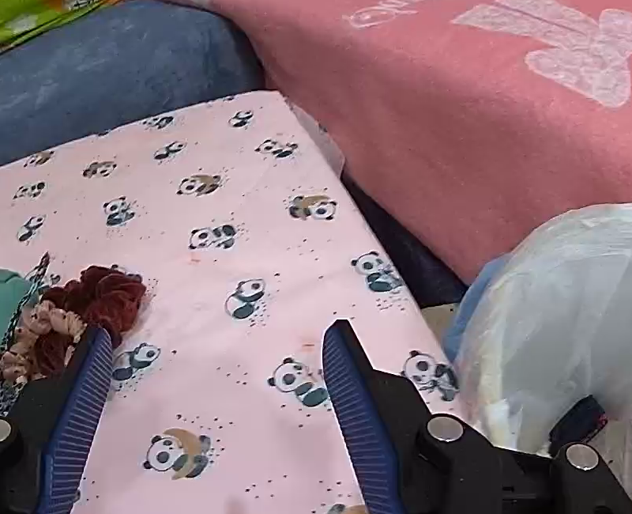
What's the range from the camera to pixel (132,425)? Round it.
25 cm
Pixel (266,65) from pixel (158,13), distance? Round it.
28 cm
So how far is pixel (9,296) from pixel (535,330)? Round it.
38 cm
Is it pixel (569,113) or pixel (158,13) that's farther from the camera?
Pixel (158,13)
